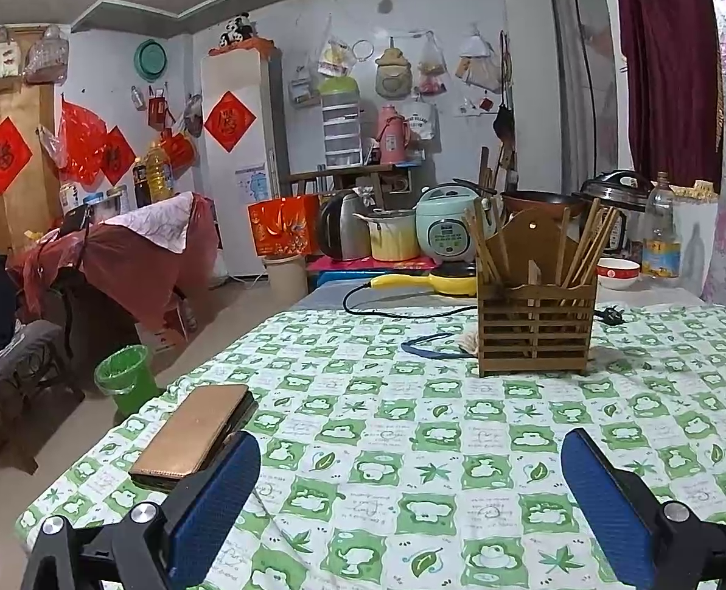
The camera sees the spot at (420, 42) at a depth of 2.144m.
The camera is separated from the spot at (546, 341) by 0.413m.
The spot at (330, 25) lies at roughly 2.226m from the camera.
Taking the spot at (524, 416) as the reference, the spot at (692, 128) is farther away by 0.250m.
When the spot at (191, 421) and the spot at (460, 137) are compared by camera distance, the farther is the spot at (460, 137).
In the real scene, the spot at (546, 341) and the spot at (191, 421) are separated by 0.420m, point to point.
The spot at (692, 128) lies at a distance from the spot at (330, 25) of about 2.488m.
